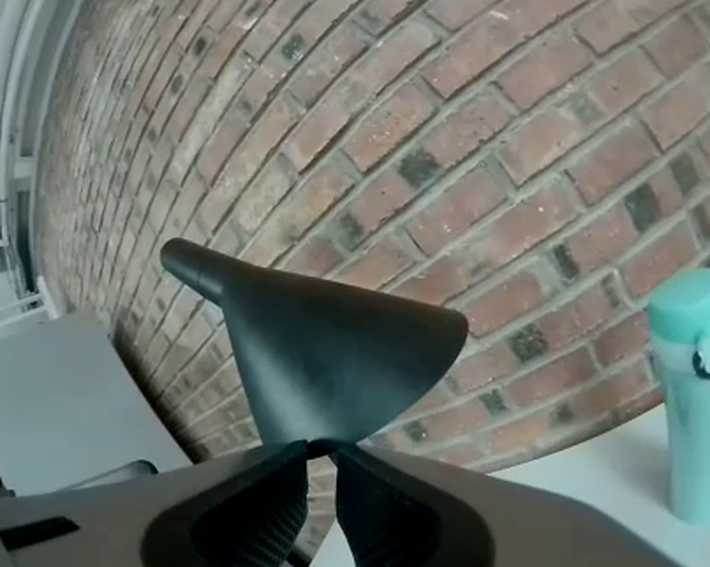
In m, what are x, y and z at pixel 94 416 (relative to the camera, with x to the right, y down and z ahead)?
(-0.601, 0.298, 0.404)

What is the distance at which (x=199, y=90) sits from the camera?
0.345m

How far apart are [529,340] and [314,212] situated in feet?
0.987

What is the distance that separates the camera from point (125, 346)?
633 millimetres

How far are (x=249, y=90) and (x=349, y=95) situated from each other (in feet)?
0.508

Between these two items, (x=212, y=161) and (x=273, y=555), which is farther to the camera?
(x=212, y=161)

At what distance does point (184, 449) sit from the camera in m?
0.669

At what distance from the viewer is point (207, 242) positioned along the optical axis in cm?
40.9

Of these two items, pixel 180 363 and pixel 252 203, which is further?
pixel 180 363

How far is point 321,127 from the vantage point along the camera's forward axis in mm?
304

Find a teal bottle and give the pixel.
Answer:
(698,395)

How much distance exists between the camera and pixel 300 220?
34.3 centimetres

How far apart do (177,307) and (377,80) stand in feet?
1.736

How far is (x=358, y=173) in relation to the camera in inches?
11.96

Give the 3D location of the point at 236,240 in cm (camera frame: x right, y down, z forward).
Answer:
(-18.0, -6.9, 38.7)

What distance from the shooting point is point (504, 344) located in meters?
0.288

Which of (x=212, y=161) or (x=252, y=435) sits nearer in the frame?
(x=212, y=161)

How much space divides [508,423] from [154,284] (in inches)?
27.54
